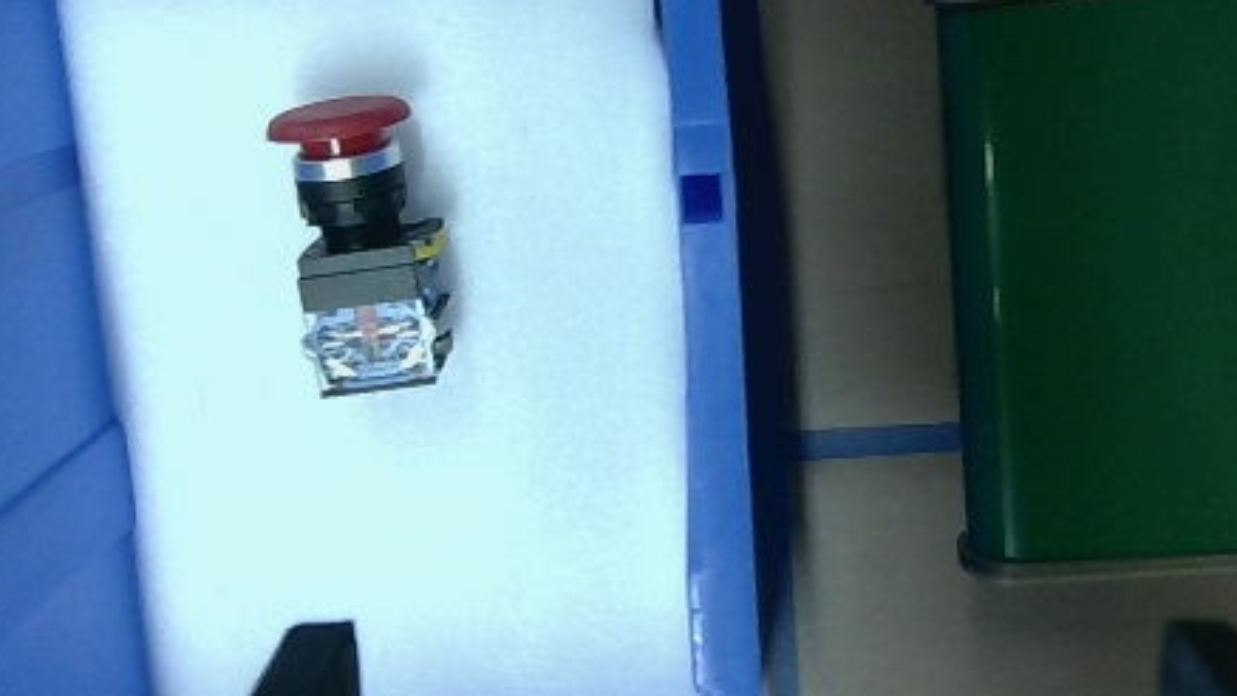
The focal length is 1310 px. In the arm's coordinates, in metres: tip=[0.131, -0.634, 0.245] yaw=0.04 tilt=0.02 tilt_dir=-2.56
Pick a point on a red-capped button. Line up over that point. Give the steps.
Red-capped button: pixel (369, 244)
Going straight down, the gripper lands at: (743, 390)
Gap right in the picture ≈ -0.097 m
Gap up in the picture ≈ 0.017 m
Picture right, in the arm's axes = (cos(yaw), sin(yaw)) = (cos(0.04), sin(0.04)) = (0.999, 0.040)
Picture up, in the arm's axes = (-sin(yaw), cos(yaw)) = (-0.040, 0.999)
Move = gap right × picture right + gap up × picture up = -0.097 × (0.999, 0.040) + 0.017 × (-0.040, 0.999) = (-0.098, 0.013) m
New position = tip + move = (0.131, -0.634) + (-0.098, 0.013) = (0.033, -0.621) m
Length of the move = √((-0.098)² + 0.013²) = 0.099 m
Lined up to begin with (within 0.02 m)? 0.099 ≥ 0.02, so no
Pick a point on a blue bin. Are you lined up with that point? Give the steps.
Blue bin: pixel (720, 340)
Going straight down, the gripper lands at: (743, 390)
Gap right in the picture ≈ -0.005 m
Gap up in the picture ≈ 0.010 m
Picture right, in the arm's axes = (cos(yaw), sin(yaw)) = (cos(0.04), sin(0.04)) = (0.999, 0.040)
Picture up, in the arm's axes = (-sin(yaw), cos(yaw)) = (-0.040, 0.999)
Move = gap right × picture right + gap up × picture up = -0.005 × (0.999, 0.040) + 0.010 × (-0.040, 0.999) = (-0.005, 0.010) m
New position = tip + move = (0.131, -0.634) + (-0.005, 0.010) = (0.126, -0.624) m
Length of the move = √((-0.005)² + 0.010²) = 0.011 m
Lined up (within 0.02 m)? 0.011 < 0.02, so yes
